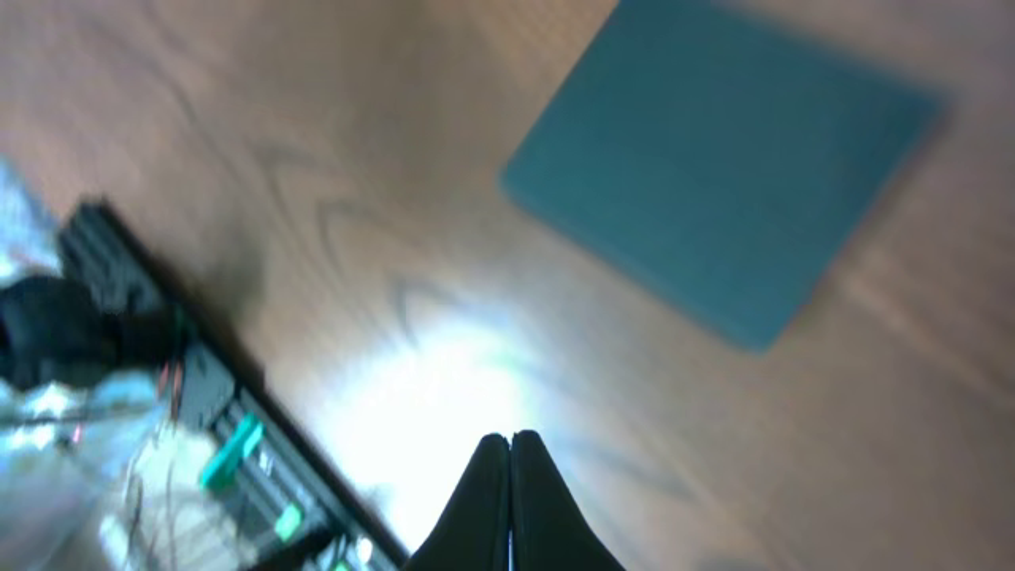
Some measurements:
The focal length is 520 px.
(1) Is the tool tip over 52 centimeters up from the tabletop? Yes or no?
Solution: no
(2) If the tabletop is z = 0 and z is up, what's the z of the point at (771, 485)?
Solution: about 0.0 centimeters
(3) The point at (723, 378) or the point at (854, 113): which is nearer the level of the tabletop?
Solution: the point at (723, 378)
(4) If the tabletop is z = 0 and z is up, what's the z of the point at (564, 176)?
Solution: about 8.8 centimeters
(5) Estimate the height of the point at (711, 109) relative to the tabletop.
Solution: about 8.7 centimeters
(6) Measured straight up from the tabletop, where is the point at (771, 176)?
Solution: about 8.6 centimeters
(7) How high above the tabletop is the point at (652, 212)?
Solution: about 8.7 centimeters
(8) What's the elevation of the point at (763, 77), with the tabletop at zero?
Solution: about 8.5 centimeters
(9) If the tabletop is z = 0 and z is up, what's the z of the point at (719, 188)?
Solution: about 8.7 centimeters
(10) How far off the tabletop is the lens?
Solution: about 42.0 centimeters
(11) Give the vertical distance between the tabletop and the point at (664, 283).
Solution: about 8.5 centimeters
